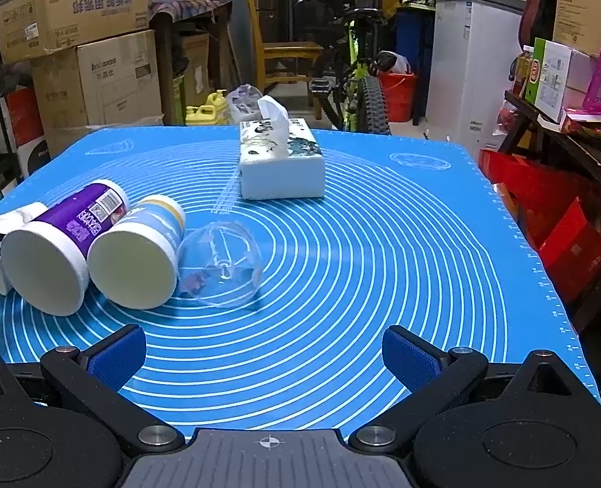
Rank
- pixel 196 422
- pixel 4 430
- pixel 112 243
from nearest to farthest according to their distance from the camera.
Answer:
pixel 4 430
pixel 196 422
pixel 112 243

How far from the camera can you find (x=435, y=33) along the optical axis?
1.596 metres

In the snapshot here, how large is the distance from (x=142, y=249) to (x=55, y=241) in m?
0.064

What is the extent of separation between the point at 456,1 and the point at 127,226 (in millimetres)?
1586

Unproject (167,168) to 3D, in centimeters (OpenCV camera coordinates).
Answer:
(-17.5, -10.1, 46.4)

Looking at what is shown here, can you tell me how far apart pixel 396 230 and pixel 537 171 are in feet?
2.692

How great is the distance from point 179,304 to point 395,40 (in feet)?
7.730

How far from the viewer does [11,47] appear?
70.3 cm

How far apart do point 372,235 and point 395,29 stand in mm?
2214

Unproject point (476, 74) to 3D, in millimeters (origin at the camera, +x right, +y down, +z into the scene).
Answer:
(674, -630, 1181)

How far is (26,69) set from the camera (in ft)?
2.852

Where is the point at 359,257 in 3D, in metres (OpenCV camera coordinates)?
(0.051, 0.012, 0.318)

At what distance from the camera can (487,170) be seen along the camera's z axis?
98.7cm

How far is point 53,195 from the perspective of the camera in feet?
1.320

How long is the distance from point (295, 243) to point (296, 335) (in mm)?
107

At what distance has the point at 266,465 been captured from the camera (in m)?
0.050

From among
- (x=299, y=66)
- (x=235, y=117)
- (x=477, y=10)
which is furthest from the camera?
(x=299, y=66)

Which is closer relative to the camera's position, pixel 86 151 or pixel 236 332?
pixel 236 332

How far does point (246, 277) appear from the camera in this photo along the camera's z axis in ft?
0.965

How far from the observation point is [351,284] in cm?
29.2

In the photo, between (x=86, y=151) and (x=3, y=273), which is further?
(x=86, y=151)

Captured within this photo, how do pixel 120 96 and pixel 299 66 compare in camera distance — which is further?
pixel 299 66

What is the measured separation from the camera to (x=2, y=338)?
21.8 centimetres
